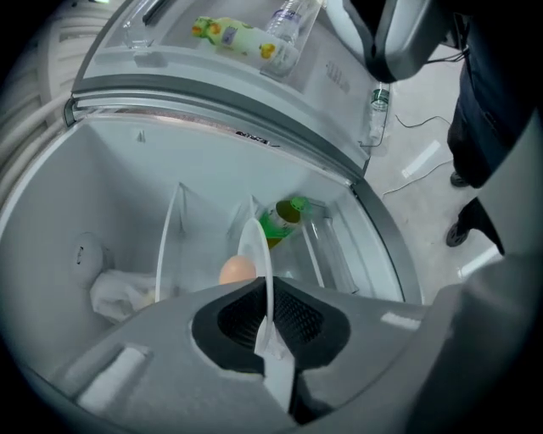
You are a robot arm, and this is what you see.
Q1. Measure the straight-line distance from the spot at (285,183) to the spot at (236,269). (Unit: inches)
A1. About 11.6 inches, straight-line.

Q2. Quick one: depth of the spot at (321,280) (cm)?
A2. Estimated at 31.6 centimetres.

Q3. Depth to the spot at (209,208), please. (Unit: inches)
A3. 15.3 inches from the camera.

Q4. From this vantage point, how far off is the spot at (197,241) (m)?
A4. Roughly 0.484 metres from the viewpoint.

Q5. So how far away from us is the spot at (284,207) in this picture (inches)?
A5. It's roughly 15.3 inches from the lens.

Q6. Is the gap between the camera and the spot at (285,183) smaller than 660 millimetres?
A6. Yes.

